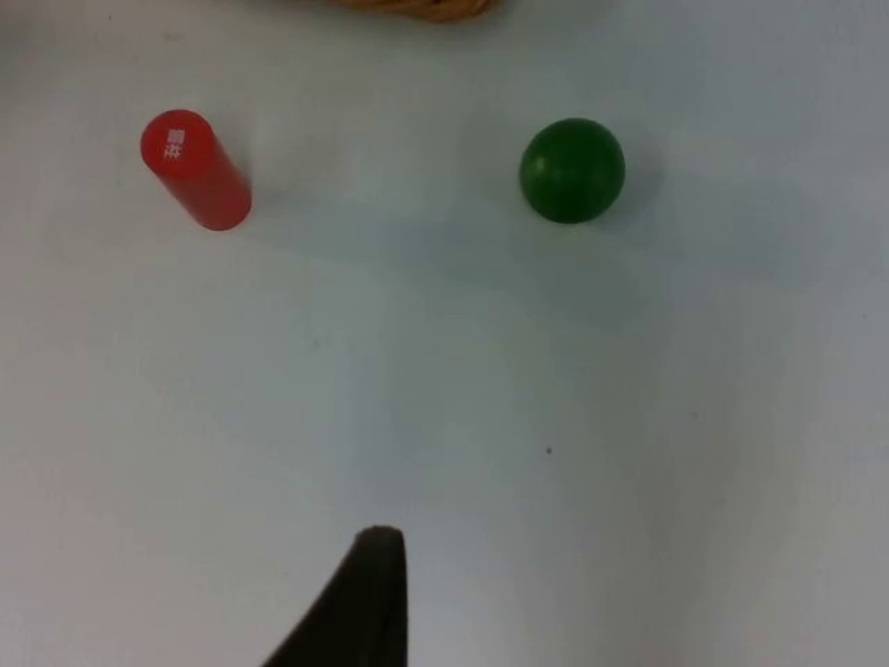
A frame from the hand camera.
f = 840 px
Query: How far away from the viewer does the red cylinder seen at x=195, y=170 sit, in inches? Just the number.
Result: 13
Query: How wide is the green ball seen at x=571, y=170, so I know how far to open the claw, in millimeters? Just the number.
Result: 45
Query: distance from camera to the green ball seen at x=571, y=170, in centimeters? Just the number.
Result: 35
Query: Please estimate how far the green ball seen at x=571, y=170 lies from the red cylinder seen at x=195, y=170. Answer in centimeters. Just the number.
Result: 15
